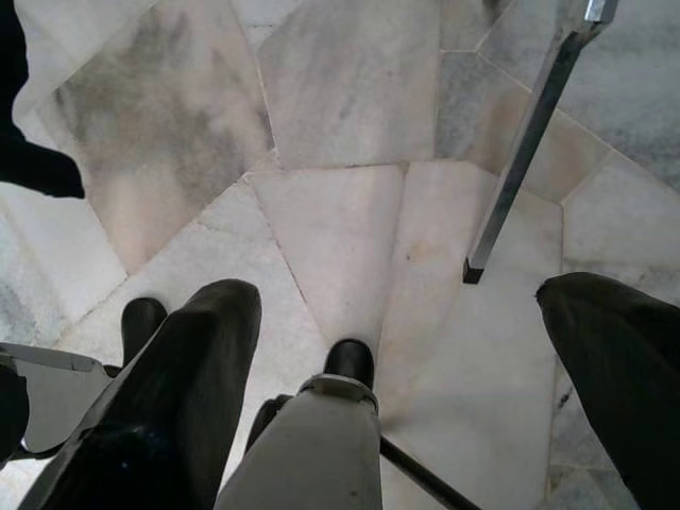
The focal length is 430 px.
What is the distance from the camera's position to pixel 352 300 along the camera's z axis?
63.3cm

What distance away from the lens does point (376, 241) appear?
0.634 metres

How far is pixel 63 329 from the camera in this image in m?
0.647

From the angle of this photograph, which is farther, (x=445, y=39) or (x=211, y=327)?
(x=445, y=39)

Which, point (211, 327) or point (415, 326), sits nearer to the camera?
point (211, 327)

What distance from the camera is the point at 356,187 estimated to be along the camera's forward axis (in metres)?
0.639

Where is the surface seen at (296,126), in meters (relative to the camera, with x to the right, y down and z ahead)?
(-0.065, -0.187, 0.647)

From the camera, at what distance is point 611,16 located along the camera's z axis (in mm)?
300

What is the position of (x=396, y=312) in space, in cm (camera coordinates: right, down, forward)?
(8.3, 9.1, 62.6)

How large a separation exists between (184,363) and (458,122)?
63.7 cm

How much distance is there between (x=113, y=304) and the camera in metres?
0.646

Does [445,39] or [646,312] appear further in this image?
[445,39]

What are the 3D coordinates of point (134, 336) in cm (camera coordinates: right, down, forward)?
(-29.4, 12.2, 61.1)

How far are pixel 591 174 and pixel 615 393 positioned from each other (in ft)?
2.113

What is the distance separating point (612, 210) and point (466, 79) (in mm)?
285

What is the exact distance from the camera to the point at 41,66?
0.676 metres

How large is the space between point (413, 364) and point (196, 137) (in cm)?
47.2

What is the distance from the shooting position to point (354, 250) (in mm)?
637

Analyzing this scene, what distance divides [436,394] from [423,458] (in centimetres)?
9.3

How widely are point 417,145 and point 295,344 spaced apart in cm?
34.6

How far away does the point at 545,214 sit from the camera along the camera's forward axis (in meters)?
0.620
